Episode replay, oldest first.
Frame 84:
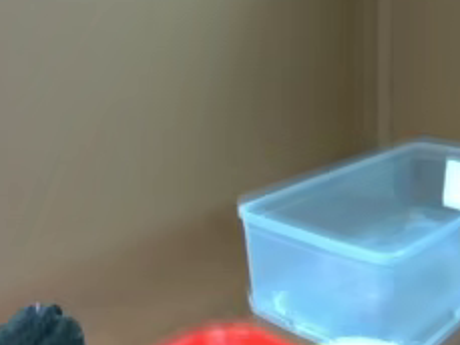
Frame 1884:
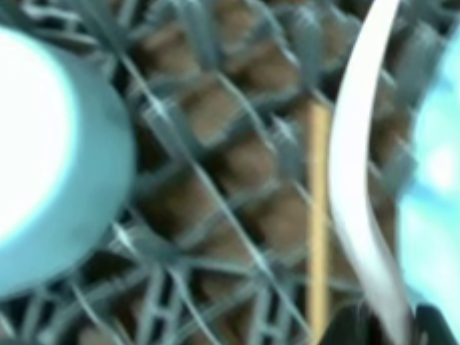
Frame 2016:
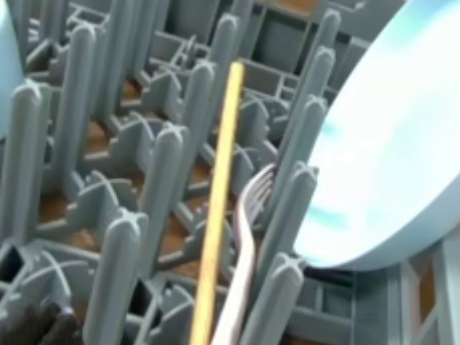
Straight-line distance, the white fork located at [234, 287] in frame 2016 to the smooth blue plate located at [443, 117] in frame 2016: 128 mm.
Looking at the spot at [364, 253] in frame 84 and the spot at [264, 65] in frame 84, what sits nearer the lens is the spot at [364, 253] in frame 84.
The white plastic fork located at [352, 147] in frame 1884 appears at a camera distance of 101 mm.
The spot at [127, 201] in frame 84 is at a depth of 820 mm.
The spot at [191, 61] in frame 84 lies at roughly 836 mm from the camera.
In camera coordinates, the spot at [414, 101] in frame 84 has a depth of 1040 mm.
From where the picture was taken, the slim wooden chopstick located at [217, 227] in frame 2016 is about 261 mm away.
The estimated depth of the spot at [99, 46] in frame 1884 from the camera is 363 mm.
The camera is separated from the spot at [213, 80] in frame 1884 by 370 mm.
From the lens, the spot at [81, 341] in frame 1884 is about 342 mm away.
